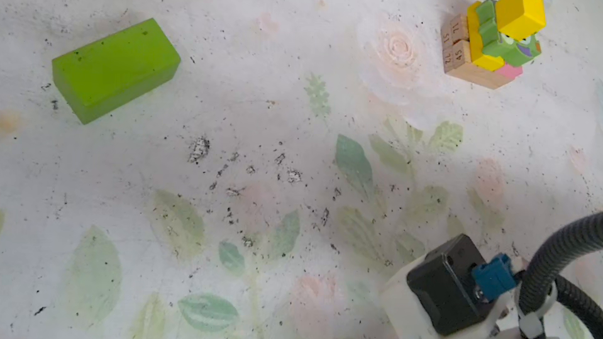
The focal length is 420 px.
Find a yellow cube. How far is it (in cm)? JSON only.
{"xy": [519, 9], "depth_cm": 37.8}
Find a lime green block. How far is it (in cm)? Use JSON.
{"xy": [104, 74], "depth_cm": 23.5}
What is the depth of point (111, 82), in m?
0.236
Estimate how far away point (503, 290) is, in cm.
18.2
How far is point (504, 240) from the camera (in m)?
0.412
